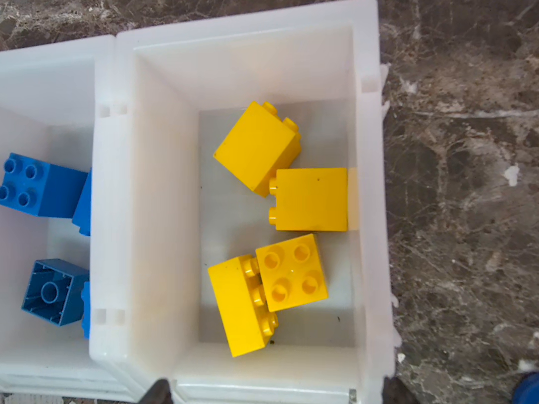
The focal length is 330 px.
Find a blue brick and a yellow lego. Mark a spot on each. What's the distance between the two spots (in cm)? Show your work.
Blue brick: pixel (41, 189), depth ≈ 20.4 cm
Yellow lego: pixel (259, 148), depth ≈ 18.7 cm
Offset in the image plane ≈ 13.6 cm
Depth offset = 20.4 - 18.7 = 1.7 cm
Distance = sqrt(offset in the image plane^2 + depth offset^2) = sqrt(13.6^2 + 1.7^2) = 13.7 cm
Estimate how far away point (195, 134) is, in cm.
22.2
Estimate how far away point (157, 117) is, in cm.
17.3
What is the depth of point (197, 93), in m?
0.200
